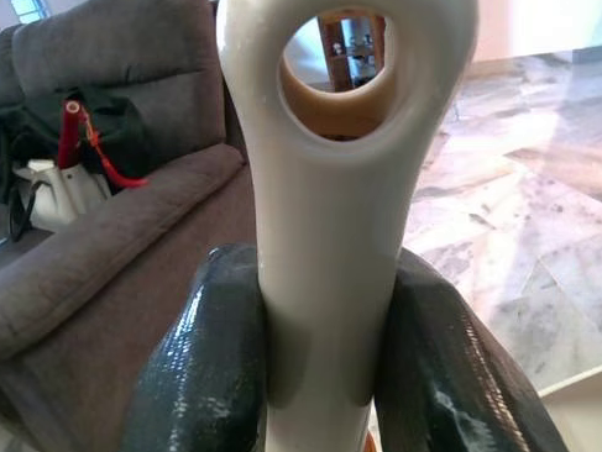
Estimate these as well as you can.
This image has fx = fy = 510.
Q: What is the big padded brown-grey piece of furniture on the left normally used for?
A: Sitting on
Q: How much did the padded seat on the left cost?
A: I can't tell its price from the photo.
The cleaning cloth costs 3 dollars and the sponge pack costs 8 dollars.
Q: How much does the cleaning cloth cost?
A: 3 dollars
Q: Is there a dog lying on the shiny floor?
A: No, there is no dog on the floor.
Q: What's the camera depth reading for pixel (540,278)?
A: 50.5 inches
Q: In this picture, how far from the camera is the point at (331,246)?
A: 2.6 inches
